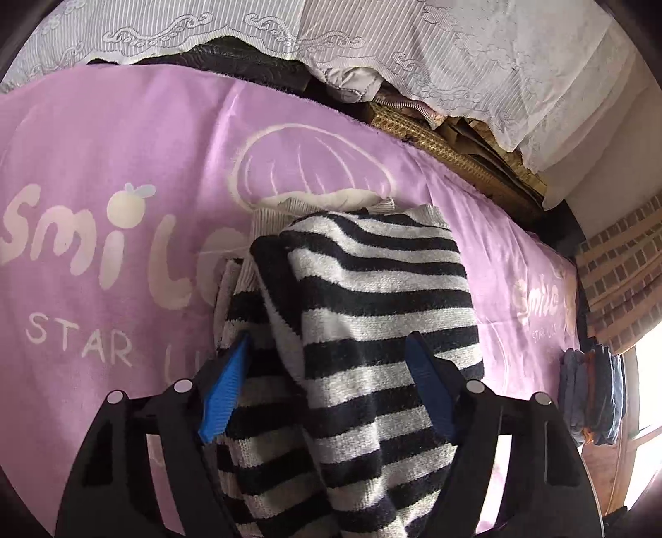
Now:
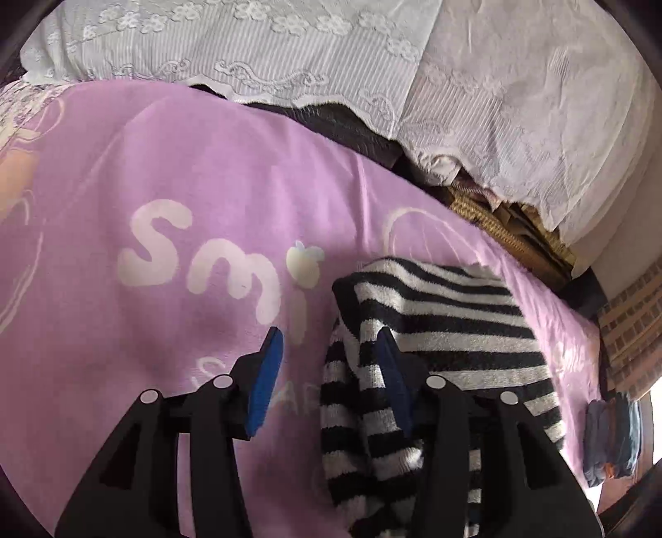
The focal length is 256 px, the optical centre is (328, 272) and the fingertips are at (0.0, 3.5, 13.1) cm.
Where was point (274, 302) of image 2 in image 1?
[89, 252]
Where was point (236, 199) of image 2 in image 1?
[79, 163]
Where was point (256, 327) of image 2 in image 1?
[71, 278]
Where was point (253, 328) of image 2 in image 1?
[67, 280]
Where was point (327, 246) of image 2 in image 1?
[160, 181]
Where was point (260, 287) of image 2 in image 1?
[79, 241]
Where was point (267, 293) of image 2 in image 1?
[84, 245]
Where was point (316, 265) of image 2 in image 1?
[142, 203]
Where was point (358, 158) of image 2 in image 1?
[237, 84]
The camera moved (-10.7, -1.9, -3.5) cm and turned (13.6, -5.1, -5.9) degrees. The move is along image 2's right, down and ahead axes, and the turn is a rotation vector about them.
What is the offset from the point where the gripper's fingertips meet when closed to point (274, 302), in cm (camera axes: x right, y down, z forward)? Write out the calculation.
Match in image 1: (89, 252)
Lens distortion: too large to triangulate
Estimated depth ≈ 15.6 cm
Right of the camera = (x - centre x) × depth / focal length = (274 - 328) × 15.6 / 256 = -3.3 cm
Down from the camera = (y - centre y) × depth / focal length = (302 - 272) × 15.6 / 256 = 1.8 cm
Offset = (right, down, depth) - fingertips = (-3.3, 1.8, 15.6) - (0.0, 3.5, 13.1) = (-3.3, -1.7, 2.5) cm
Would closing now pinch that exact spot? no
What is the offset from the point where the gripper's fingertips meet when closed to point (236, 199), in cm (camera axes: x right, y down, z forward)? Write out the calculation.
Match in image 1: (79, 163)
Lens distortion: too large to triangulate
Estimated depth ≈ 18.1 cm
Right of the camera ≈ -7.0 cm
Down from the camera ≈ -5.5 cm
Offset = (right, down, depth) - fingertips = (-7.0, -5.5, 18.1) - (0.0, 3.5, 13.1) = (-7.0, -9.0, 5.0) cm
Would closing now pinch that exact spot? no
